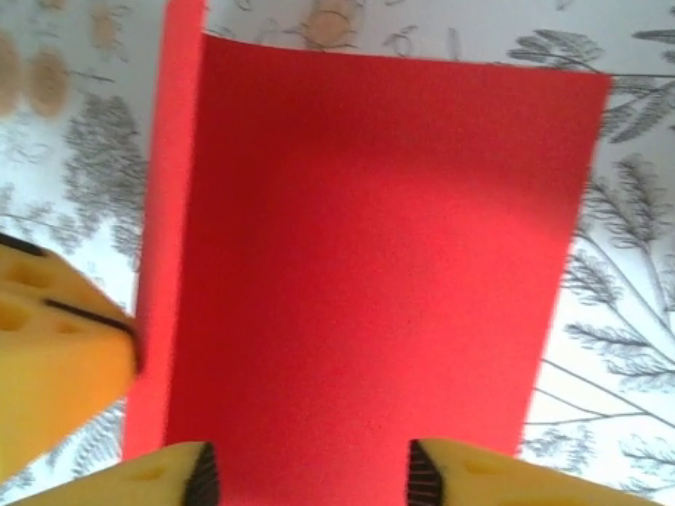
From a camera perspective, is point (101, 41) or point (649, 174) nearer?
point (649, 174)

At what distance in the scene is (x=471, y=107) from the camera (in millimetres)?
149

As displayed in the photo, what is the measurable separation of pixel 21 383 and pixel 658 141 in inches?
5.72

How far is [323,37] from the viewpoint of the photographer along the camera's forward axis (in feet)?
0.55

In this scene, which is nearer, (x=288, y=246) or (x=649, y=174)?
(x=649, y=174)

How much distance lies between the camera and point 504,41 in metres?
0.14

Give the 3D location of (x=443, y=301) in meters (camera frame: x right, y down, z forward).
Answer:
(0.029, 0.013, 0.159)

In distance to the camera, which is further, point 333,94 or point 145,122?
point 145,122

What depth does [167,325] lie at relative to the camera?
0.12 metres

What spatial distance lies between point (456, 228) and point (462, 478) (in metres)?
0.09

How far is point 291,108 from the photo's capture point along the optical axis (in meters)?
0.17

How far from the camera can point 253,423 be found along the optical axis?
19.2 cm

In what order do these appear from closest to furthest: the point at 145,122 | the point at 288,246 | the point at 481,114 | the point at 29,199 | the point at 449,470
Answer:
the point at 449,470 → the point at 481,114 → the point at 288,246 → the point at 145,122 → the point at 29,199

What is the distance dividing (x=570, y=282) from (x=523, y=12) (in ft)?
0.22

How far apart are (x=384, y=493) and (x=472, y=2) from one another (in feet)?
0.46

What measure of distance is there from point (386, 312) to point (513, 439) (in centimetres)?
4.8

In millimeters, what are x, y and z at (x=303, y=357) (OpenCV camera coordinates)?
(-11, 33, 181)

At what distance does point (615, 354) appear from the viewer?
139mm

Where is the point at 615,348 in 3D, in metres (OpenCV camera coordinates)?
(0.066, 0.023, 0.139)

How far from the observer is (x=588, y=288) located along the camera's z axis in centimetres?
14.0

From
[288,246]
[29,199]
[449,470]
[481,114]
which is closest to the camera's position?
[449,470]

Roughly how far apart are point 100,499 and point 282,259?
114 mm

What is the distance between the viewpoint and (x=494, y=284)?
0.497ft
